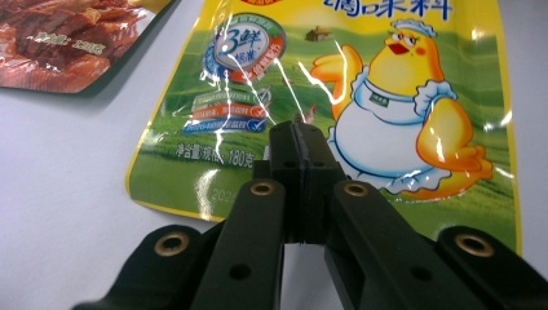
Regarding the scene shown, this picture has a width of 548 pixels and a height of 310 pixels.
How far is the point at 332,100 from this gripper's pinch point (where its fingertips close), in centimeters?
2.8

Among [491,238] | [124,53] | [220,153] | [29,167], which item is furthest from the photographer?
[124,53]

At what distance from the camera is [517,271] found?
0.053 m

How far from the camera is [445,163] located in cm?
10.3

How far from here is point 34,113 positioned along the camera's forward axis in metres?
0.152

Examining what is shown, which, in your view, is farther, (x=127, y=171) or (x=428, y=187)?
(x=127, y=171)

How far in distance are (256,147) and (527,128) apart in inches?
4.88

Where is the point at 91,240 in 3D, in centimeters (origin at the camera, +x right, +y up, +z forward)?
(-7.4, -3.5, 11.3)

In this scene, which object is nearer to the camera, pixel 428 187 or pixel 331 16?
pixel 428 187

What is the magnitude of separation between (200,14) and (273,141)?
0.106m

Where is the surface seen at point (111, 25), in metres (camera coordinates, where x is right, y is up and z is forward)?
(-0.102, 0.082, 0.175)

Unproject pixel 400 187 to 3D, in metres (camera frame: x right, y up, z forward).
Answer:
(0.044, -0.011, 0.098)

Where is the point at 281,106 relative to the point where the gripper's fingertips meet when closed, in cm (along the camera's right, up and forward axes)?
(-0.7, 2.2, 0.4)

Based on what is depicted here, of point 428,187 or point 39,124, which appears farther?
point 39,124

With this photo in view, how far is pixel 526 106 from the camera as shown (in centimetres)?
13.3

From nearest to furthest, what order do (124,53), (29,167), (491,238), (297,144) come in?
(491,238) → (297,144) → (29,167) → (124,53)

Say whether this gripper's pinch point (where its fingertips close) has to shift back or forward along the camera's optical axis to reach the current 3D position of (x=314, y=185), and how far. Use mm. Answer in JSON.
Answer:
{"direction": "back", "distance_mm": 34}

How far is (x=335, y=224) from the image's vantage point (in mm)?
73

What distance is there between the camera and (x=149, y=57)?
0.169 meters

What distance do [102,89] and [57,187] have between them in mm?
60

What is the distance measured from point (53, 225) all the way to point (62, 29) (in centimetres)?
12.4

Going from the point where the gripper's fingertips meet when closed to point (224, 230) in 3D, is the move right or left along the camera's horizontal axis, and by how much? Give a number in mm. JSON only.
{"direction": "left", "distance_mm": 20}

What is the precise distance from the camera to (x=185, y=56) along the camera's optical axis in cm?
14.3

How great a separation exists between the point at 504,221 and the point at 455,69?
6.4 centimetres

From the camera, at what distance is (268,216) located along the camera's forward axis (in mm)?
64

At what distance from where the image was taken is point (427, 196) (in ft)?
0.315

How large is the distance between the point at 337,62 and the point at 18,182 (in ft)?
0.508
